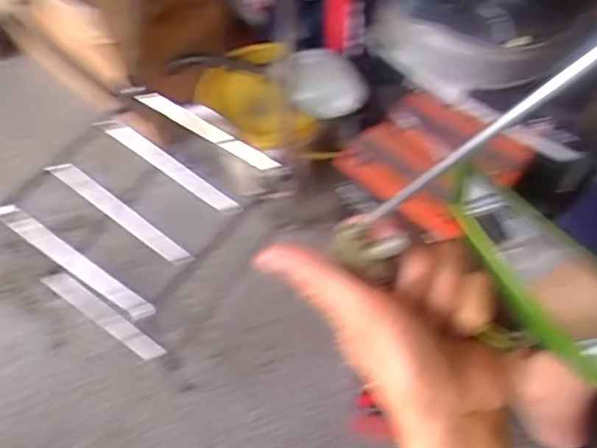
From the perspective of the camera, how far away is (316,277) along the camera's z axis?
0.29 meters

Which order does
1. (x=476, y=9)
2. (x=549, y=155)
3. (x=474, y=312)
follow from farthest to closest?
(x=549, y=155) > (x=476, y=9) > (x=474, y=312)

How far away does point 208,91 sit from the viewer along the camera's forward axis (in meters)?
0.85

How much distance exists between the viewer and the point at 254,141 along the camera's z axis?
0.80 m

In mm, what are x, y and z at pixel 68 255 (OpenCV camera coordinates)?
(-259, 35, 664)

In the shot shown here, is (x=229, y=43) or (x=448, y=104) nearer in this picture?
(x=448, y=104)

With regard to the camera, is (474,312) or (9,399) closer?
(474,312)

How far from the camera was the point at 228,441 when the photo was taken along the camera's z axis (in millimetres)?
756

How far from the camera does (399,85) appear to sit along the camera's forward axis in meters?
0.82

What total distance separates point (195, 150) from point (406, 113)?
327mm

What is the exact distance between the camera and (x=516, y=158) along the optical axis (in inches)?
29.25

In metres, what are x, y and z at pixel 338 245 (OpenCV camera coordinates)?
(0.020, 0.011, 0.301)

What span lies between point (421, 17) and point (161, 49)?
42.0cm

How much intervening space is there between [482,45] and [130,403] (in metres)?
0.62

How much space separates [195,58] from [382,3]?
0.28m

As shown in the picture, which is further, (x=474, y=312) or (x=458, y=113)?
(x=458, y=113)

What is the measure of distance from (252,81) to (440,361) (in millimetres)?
639

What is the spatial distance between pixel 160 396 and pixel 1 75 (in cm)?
66.4

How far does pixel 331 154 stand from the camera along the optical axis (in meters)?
0.83

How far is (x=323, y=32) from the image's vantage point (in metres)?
0.80

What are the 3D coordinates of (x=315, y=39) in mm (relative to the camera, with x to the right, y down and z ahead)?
(23, -254, 814)

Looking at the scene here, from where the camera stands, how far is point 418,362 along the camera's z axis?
267mm

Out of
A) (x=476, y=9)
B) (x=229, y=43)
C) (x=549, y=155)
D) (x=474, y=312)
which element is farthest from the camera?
(x=229, y=43)
